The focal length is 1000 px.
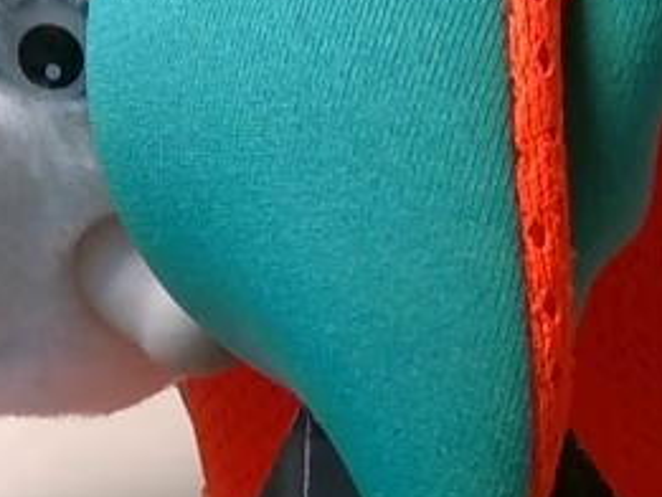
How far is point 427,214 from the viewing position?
75mm

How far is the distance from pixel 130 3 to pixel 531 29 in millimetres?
34

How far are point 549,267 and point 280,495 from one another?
0.115ft

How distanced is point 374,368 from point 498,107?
0.071 feet

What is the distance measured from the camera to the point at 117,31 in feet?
0.283

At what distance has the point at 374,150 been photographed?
0.076 metres

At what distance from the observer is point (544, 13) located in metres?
0.074

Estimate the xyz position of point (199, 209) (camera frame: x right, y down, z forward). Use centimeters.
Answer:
(-1.1, -0.3, 8.4)

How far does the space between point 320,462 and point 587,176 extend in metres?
0.036

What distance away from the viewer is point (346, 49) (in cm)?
7.7

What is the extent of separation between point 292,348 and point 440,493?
0.056ft

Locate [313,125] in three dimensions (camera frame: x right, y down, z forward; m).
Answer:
(-0.001, -0.009, 0.078)

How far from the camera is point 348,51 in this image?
0.252ft

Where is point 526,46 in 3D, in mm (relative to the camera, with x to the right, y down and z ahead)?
(14, -14, 73)

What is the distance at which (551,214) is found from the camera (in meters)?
0.073

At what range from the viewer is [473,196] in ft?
0.242

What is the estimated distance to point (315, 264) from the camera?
0.079 m
